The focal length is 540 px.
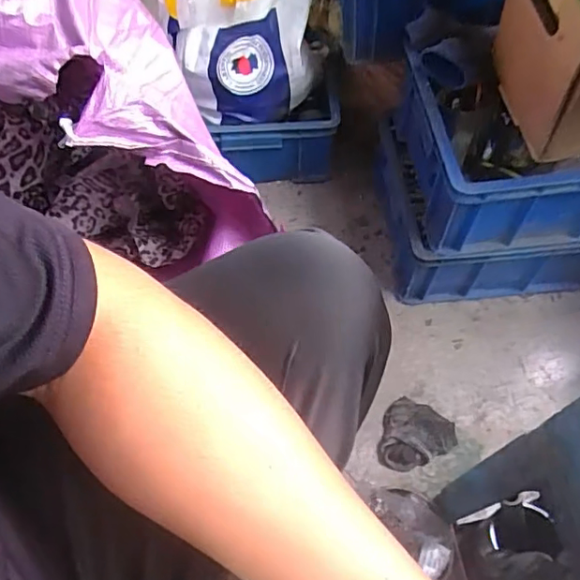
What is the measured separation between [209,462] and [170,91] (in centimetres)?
53.7

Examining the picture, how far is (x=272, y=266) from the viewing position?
36.8 centimetres

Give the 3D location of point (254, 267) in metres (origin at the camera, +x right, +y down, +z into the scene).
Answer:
(-0.025, -0.016, 0.370)

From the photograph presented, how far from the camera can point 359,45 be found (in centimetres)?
81.2

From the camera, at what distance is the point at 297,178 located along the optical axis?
1.007 meters

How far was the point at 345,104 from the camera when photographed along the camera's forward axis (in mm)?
1006

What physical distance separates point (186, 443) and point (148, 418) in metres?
0.022

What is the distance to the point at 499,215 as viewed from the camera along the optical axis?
2.288 feet

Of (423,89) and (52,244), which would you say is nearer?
(52,244)

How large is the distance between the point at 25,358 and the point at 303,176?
0.811 meters

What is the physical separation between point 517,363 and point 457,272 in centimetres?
16.7

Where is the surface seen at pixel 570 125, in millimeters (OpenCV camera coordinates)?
(302, -180, 602)

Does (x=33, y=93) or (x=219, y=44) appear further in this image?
(x=219, y=44)

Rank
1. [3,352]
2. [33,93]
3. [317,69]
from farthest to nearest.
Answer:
[317,69] → [33,93] → [3,352]

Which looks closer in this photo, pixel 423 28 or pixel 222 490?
pixel 222 490

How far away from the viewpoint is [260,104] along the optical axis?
2.829ft

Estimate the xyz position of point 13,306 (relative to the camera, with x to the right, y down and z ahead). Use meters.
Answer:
(-0.125, 0.007, 0.237)

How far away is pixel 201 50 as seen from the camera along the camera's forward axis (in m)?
0.813

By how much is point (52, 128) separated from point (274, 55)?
0.350 metres

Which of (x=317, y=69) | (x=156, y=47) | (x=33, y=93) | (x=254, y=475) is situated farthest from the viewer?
(x=317, y=69)

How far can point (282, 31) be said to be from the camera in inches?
31.51

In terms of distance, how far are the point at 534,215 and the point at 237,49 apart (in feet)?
1.589

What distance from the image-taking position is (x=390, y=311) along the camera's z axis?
88.1 centimetres
